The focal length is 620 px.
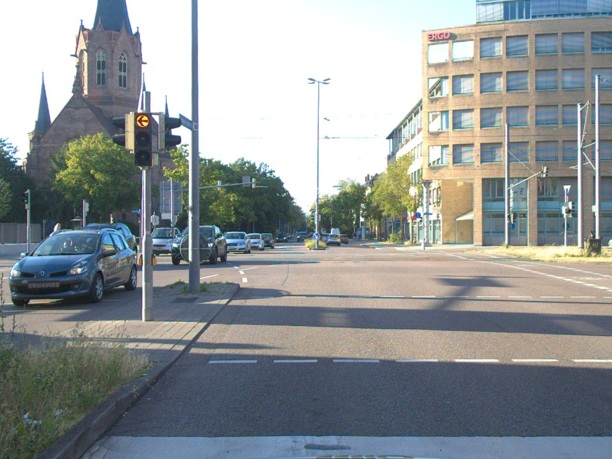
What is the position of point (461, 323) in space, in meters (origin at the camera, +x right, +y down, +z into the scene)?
(2.42, 1.40, 9.54)

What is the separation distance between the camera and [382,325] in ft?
31.2

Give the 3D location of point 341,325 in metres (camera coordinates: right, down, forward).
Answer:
(0.55, 1.41, 9.48)

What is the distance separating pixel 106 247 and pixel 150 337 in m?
6.04

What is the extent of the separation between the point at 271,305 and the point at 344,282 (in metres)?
4.98

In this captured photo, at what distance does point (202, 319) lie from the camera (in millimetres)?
10014

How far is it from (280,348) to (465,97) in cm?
6136

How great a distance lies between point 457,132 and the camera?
65057 millimetres

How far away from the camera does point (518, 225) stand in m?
63.8

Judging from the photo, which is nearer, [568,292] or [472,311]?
[472,311]

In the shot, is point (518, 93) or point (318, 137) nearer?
point (318, 137)

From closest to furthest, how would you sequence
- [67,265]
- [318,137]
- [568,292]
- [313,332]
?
[313,332]
[67,265]
[568,292]
[318,137]

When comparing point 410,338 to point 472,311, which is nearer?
point 410,338

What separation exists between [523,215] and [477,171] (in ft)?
27.7

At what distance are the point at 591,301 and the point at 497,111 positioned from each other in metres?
55.2

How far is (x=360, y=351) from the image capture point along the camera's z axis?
757cm

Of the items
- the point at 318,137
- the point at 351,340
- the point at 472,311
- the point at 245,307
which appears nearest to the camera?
the point at 351,340

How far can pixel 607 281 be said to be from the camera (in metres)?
16.3

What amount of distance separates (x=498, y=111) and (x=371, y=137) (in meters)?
39.2

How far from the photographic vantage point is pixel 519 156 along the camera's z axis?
208 feet

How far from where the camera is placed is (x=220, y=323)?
31.9 feet

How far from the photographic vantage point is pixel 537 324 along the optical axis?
9.45 m

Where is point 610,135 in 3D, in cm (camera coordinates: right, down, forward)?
(3100, -912, 6161)
